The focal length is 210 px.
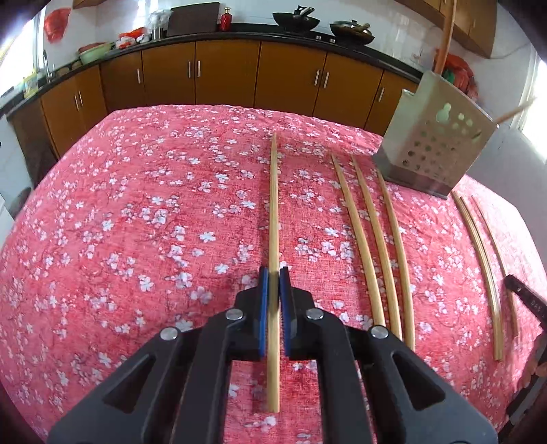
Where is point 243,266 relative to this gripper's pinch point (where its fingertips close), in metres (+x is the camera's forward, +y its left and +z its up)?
(0.004, 0.019, 0.006)

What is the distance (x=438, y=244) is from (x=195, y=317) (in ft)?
0.763

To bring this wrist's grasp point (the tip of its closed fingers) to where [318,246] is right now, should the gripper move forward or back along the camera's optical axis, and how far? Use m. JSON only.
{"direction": "forward", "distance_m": 0.022}

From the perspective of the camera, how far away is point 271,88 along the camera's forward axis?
1.081m

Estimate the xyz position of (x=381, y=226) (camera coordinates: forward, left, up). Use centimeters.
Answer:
(17.5, -9.9, -0.3)

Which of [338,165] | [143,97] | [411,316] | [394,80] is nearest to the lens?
[411,316]

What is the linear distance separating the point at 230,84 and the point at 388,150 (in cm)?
118.8

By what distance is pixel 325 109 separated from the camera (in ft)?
3.885

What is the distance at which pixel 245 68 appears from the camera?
3.186 feet

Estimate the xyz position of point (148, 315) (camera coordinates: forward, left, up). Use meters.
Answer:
(0.102, 0.076, -0.056)

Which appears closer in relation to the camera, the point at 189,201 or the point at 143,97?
the point at 189,201

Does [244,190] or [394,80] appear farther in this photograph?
[394,80]

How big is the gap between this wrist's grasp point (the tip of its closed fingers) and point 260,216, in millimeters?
52

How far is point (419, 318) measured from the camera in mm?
121

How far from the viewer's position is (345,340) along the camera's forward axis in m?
0.058

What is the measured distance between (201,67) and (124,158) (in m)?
1.162

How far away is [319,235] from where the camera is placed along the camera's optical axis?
15.9 cm

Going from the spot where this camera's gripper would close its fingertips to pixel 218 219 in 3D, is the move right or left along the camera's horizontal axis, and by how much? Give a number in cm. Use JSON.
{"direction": "left", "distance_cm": 4.1}

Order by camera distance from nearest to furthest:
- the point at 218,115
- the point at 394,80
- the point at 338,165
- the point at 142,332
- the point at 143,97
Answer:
the point at 142,332, the point at 338,165, the point at 218,115, the point at 394,80, the point at 143,97

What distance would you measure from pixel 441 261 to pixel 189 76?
1417 millimetres

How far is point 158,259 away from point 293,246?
0.096 meters

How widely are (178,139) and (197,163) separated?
0.201 feet

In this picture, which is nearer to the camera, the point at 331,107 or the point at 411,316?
the point at 411,316

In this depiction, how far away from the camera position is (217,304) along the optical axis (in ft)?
0.379

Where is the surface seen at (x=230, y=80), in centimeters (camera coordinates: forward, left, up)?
(102.7, 25.4, 85.6)

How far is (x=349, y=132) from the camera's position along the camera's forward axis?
292mm

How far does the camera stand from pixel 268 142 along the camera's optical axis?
0.769 ft
